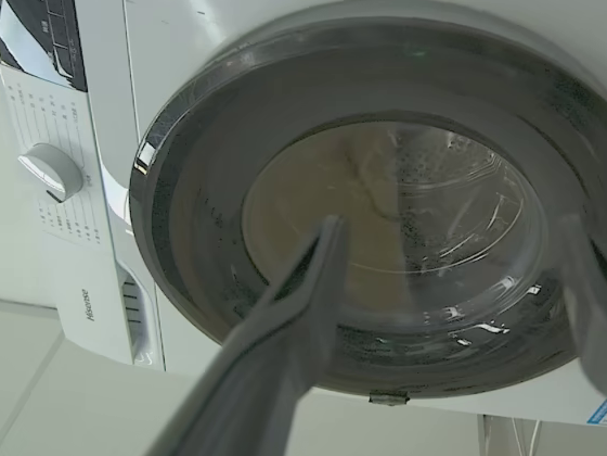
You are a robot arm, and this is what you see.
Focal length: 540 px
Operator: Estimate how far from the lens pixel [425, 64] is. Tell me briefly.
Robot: Pixel [425, 64] lies at roughly 363 millimeters from the camera.
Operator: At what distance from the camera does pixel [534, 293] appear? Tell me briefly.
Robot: In this image, the depth of pixel [534, 293] is roughly 552 millimeters.
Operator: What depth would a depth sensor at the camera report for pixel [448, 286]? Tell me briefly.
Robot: The z-distance from the camera to pixel [448, 286] is 639 millimeters.
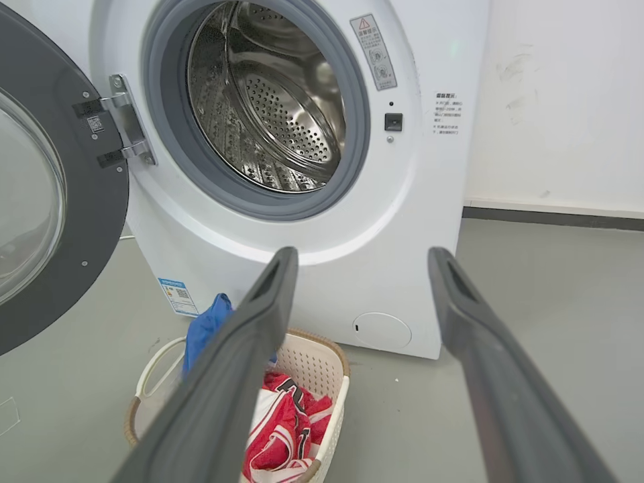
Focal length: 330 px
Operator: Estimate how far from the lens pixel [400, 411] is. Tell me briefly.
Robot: Pixel [400, 411] lies at roughly 605 millimeters from the camera.
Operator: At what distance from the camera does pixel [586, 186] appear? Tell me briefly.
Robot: In this image, the depth of pixel [586, 186] is roughly 903 millimeters.
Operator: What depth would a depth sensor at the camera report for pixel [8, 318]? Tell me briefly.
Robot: The z-distance from the camera to pixel [8, 318] is 482 millimeters.
